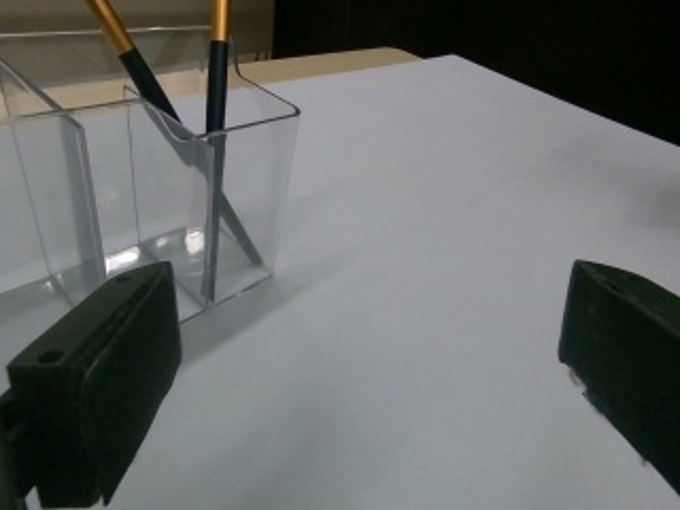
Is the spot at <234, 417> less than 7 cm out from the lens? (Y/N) N
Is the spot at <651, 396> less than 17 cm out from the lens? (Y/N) Y
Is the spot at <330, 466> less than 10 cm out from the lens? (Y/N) N
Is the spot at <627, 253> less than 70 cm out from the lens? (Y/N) Y
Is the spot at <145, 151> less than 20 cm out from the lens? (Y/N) Y
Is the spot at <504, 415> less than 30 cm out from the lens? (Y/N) Y
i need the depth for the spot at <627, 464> 18 cm
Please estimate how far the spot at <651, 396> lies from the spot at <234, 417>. 13 cm
